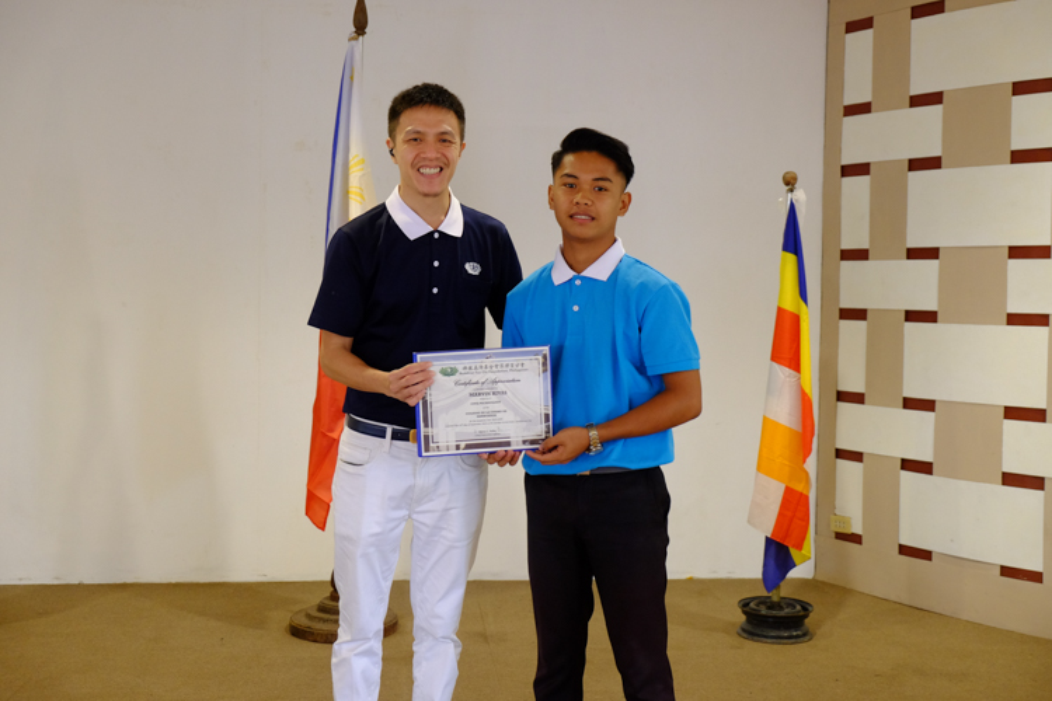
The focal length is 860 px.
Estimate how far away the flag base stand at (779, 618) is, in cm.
352.7
